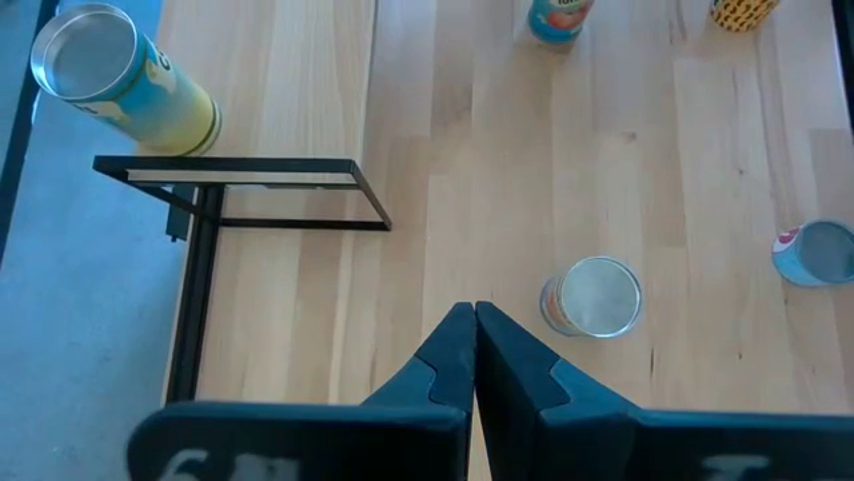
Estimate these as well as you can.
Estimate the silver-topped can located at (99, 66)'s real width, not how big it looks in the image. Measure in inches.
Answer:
~2.4in
